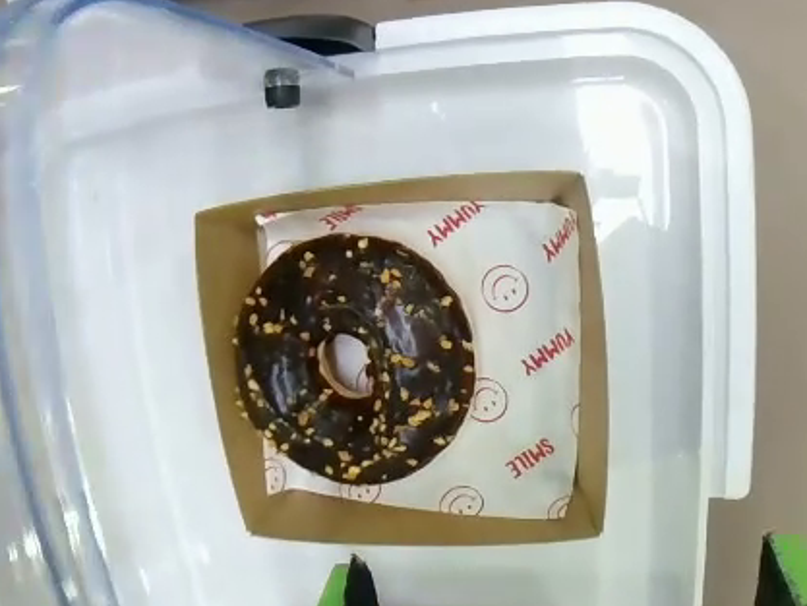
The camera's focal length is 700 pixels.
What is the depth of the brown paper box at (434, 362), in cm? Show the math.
True size ≈ 14.9 cm
Edges: (211, 377), (605, 352)
Apparent size = √((605 − 211)² + (377 − 352)²) = 395 px
Depth = focal length × true size ÷ apparent size = 700 × 14.9 ÷ 395 = 26.4 cm
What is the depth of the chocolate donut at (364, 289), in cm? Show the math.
True size ≈ 8.9 cm
Edges: (346, 235), (364, 483)
Apparent size = √((364 − 346)² + (483 − 235)²) = 249 px
Depth = focal length × true size ÷ apparent size = 700 × 8.9 ÷ 249 = 25.0 cm
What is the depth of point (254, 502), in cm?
27.0
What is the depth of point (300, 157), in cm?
25.1
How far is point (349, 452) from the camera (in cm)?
24.7
